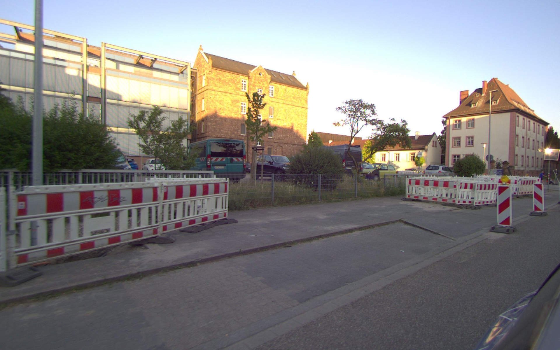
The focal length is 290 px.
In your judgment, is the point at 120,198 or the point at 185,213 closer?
the point at 120,198

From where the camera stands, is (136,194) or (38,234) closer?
(136,194)

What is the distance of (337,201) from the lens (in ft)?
39.1

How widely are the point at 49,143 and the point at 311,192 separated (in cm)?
901

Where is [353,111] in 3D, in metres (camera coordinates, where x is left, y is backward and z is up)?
(-4.21, -15.67, 3.12)

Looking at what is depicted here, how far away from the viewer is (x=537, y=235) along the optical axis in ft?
22.7

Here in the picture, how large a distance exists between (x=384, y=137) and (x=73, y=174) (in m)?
14.3

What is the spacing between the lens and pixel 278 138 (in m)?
57.1

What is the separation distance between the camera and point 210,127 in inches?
1926

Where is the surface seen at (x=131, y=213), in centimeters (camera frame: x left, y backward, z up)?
(370, -743, -104)

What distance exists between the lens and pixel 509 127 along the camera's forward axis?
1947 inches

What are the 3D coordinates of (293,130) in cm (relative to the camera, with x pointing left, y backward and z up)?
(-357, -5933, 815)

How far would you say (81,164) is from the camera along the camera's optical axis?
25.8 ft

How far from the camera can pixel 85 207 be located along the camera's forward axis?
4235 millimetres

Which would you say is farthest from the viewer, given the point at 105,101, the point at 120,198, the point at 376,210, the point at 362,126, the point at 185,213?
the point at 105,101

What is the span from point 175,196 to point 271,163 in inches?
488

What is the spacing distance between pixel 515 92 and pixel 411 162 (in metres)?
23.2

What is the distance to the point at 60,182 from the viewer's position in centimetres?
787

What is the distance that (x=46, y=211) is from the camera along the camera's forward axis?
3.82 metres

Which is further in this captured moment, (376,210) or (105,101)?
(105,101)

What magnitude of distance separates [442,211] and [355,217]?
4.13 metres

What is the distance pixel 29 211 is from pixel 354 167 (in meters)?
15.4

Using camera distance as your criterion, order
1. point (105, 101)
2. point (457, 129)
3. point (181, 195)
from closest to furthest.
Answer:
1. point (181, 195)
2. point (105, 101)
3. point (457, 129)
